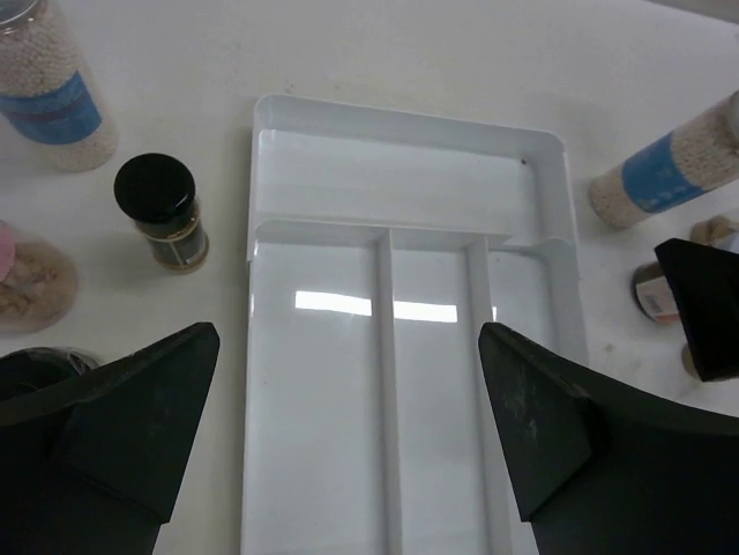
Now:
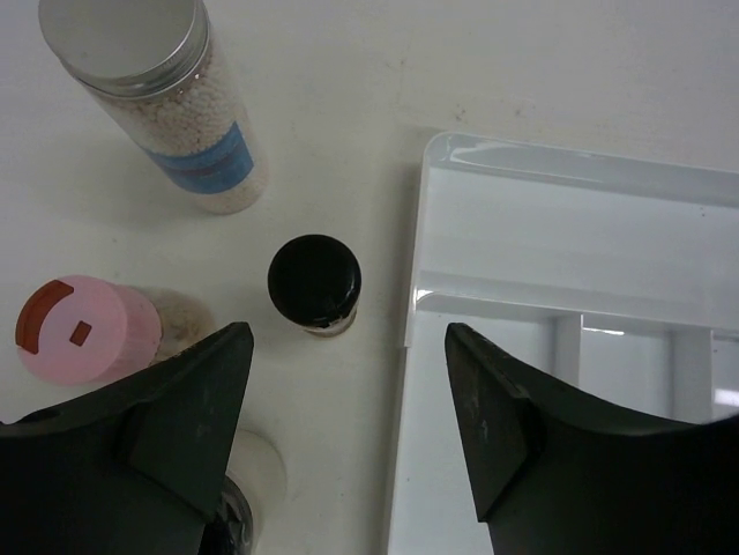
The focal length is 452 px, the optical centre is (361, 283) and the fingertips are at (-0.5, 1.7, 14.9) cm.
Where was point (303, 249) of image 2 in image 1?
[143, 164]
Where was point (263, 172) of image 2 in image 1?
[113, 132]
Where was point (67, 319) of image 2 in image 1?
out of view
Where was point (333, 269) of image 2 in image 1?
[171, 179]
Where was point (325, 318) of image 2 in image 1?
[164, 217]
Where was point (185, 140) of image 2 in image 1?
[28, 79]
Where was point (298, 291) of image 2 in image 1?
[140, 196]
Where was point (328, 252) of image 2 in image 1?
[165, 166]
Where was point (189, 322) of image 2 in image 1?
[47, 267]
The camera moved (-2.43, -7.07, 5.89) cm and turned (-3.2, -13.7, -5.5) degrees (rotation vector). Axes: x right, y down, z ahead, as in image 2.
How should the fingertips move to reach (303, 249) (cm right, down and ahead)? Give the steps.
In image 1: (143, 164)
Lens distortion: small
Corrected for the turn = (143, 164) rotated by (3.2, 13.7, 5.5) degrees = (274, 133)
Parallax in y = 133 − 249 = -116 px
Pixels from centre = 133 − 283 = -150 px
Depth = (focal length × move down − pixels from centre × move ahead) / parallax = (452 × (-7.07) − (-150) × 5.89) / (-116) = (-3195.64 − (-883.5)) / (-116) = -2312.14 / (-116) = 19.9 cm
Right of the camera = (x − centre x) × depth / focal length = (303 − 361) × 19.9 / 452 = -2.6 cm
Down from the camera = (y − centre y) × depth / focal length = (249 − 283) × 19.9 / 452 = -1.5 cm
From the fingertips = (right, down, depth) − fingertips = (-2.6, -1.5, 19.9) − (-0.5, 1.7, 14.9) = (-2.1, -3.2, 5.0) cm
Between the fingers? no
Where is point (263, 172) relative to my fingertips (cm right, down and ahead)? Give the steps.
In image 1: (113, 132)
Lens distortion: small
Corrected for the turn = (113, 132) rotated by (3.2, 13.7, 5.5) degrees = (251, 102)
Parallax in y = 102 − 172 = -70 px
Pixels from centre = 102 − 283 = -181 px
Depth = (focal length × move down − pixels from centre × move ahead) / parallax = (452 × (-7.07) − (-181) × 5.89) / (-70) = (-3195.64 − (-1066.09)) / (-70) = -2129.55 / (-70) = 30.4 cm
Right of the camera = (x − centre x) × depth / focal length = (263 − 361) × 30.4 / 452 = -6.6 cm
Down from the camera = (y − centre y) × depth / focal length = (172 − 283) × 30.4 / 452 = -7.5 cm
From the fingertips = (right, down, depth) − fingertips = (-6.6, -7.5, 30.4) − (-0.5, 1.7, 14.9) = (-6.1, -9.2, 15.5) cm
Between the fingers? no
